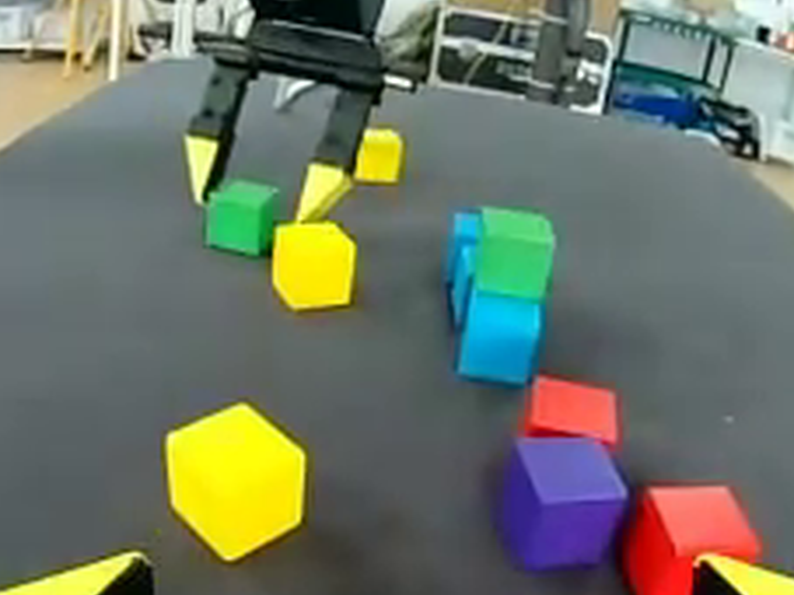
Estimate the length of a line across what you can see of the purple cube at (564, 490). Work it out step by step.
Real size ≈ 4.0 cm
Edge pixels: (564, 439), (564, 565)
Size in pixels = 565 - 439 = 126 px
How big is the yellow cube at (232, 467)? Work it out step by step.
Real size ≈ 4.2 cm
Edge pixels: (205, 418), (272, 541)
Size in pixels = √((272 - 205)² + (541 - 418)²) = 140 px
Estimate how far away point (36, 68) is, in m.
3.805
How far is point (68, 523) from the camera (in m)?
0.201
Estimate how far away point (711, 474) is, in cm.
28.1
